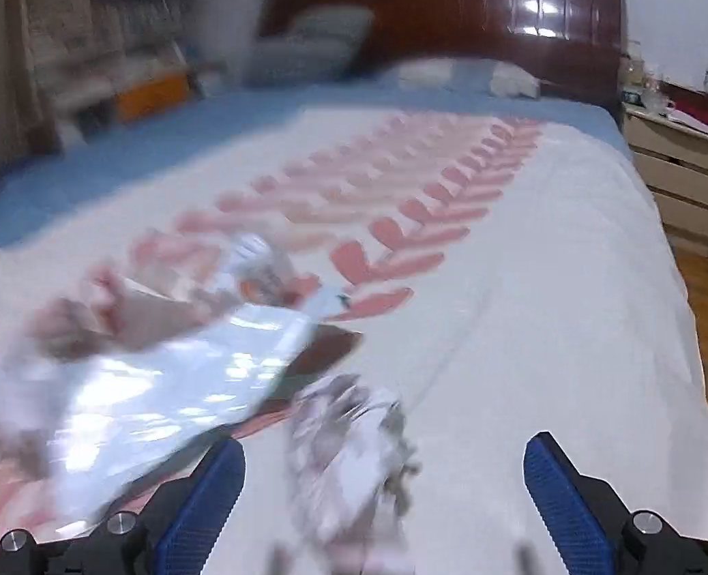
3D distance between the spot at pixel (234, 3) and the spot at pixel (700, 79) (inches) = 98.6
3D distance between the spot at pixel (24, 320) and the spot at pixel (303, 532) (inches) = 14.9
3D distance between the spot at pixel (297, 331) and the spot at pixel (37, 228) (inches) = 25.6
